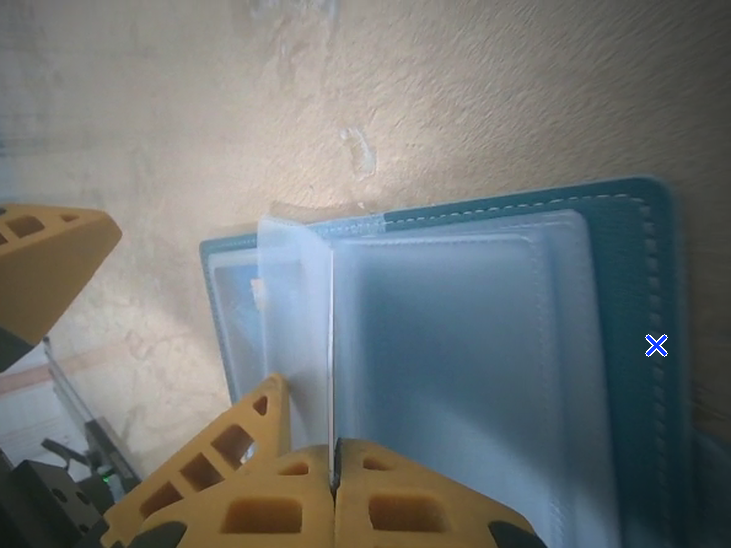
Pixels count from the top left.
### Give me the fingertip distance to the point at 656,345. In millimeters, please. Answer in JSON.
{"value_mm": 59}

